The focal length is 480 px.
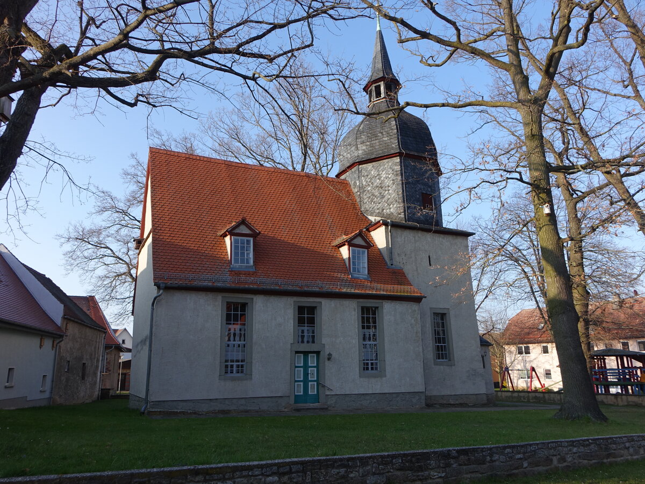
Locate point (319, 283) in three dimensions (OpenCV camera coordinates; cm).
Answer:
(-10, 137, 1598)

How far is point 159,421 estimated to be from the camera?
11.1 m

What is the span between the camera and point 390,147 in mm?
20109

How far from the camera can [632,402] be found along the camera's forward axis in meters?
19.8

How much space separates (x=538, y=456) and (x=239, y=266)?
1018cm

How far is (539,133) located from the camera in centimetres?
1334

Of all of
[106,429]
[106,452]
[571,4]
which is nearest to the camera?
[106,452]

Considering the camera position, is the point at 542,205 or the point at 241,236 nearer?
the point at 542,205

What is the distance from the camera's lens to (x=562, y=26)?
12617 mm

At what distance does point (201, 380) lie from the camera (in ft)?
45.5

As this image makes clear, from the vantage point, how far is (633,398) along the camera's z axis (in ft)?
65.2

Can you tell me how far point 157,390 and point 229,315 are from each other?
2.94m

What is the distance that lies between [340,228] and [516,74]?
8.20 meters

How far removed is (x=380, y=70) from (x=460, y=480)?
18951mm

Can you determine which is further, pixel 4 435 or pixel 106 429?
pixel 106 429

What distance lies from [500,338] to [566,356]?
127 ft

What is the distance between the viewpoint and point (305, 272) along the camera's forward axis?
53.1 ft

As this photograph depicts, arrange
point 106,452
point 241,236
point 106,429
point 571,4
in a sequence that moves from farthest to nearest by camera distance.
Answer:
1. point 241,236
2. point 571,4
3. point 106,429
4. point 106,452

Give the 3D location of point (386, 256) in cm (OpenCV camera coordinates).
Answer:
(245, 54, 1825)

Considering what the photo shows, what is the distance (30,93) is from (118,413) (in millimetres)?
10078

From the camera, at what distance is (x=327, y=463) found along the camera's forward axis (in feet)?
19.6

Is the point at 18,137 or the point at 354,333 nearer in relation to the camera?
the point at 18,137

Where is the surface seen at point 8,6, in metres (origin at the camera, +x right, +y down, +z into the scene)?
(-3.99, -3.00, 6.09)
